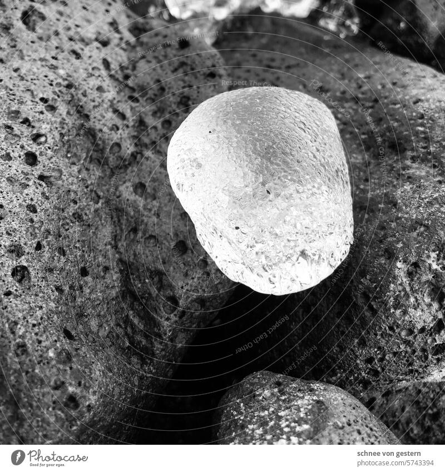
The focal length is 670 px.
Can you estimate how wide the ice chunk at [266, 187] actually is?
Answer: 2.6 inches.
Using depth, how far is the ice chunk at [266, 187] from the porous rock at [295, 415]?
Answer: 3.9 inches.
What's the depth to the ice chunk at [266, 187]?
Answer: 10.3 inches.
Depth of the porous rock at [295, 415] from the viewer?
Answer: 11.2 inches.
